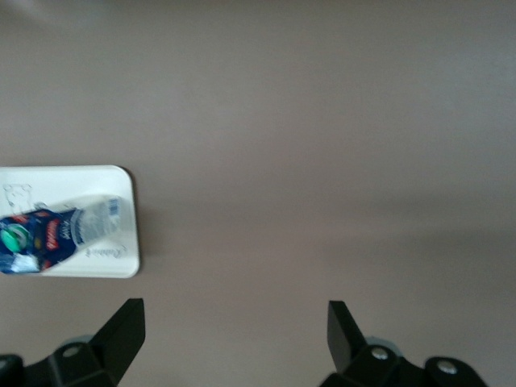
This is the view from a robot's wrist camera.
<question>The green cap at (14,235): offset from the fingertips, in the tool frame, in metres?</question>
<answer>The fingertips will meet the green cap at (14,235) after a gripper-frame move of 0.305 metres left, 0.021 metres down and 0.239 metres forward.</answer>
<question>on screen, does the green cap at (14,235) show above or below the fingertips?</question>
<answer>In the image, the green cap at (14,235) is above the fingertips.</answer>
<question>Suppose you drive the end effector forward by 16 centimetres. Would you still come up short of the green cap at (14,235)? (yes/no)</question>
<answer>Yes</answer>
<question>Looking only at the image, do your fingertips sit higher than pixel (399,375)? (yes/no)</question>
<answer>Yes.</answer>
